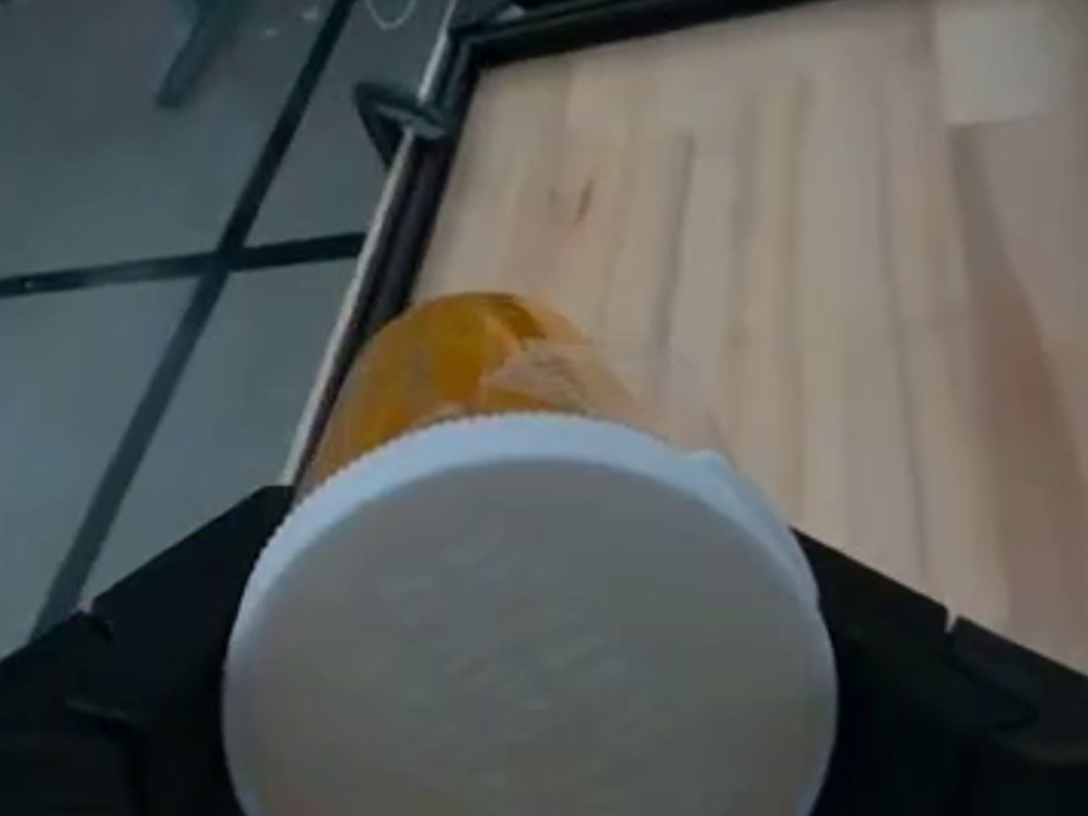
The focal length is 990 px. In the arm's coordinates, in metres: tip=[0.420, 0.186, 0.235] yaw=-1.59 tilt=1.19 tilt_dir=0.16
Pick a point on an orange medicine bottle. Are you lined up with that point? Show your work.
Orange medicine bottle: at (505, 576)
Going straight down, the gripper lands at: (505, 545)
Gap right in the picture ≈ 0.009 m
Gap up in the picture ≈ -0.026 m
Picture right, in the arm's axes = (cos(yaw), sin(yaw)) = (cos(-1.59), sin(-1.59)) = (-0.019, -1.000)
Picture up, in the arm's axes = (-sin(yaw), cos(yaw)) = (1.000, -0.019)
Move = gap right · picture right + gap up · picture up = 0.009 · (-0.019, -1.000) + (-0.026) · (1.000, -0.019) = (-0.026, -0.009) m
Target = tip + move = (0.420, 0.186) + (-0.026, -0.009) = (0.394, 0.177) m
Distance to move = √((-0.026)² + (-0.009)²) = 0.028 m
Lined up (within 0.02 m)? 0.028 ≥ 0.02, so no
